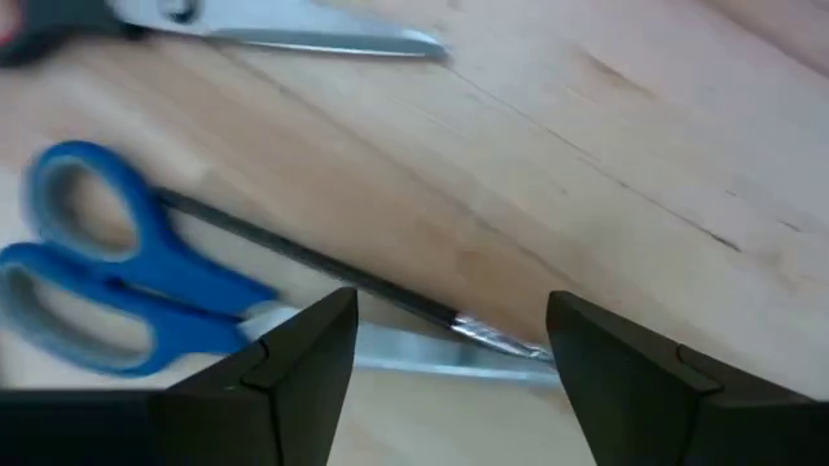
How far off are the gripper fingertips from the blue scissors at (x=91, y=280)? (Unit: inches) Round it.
5 in from the fingertips.
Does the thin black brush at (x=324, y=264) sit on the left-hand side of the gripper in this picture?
Yes.
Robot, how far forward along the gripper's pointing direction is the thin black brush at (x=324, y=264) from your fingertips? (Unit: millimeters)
Approx. 24 mm.
